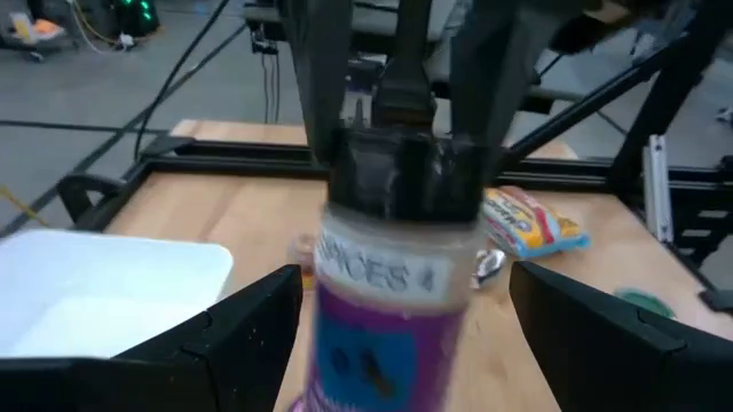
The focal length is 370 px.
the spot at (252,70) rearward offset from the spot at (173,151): 109 in
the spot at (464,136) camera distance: 5 in
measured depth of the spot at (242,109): 105 in
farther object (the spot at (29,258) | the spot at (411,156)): the spot at (29,258)
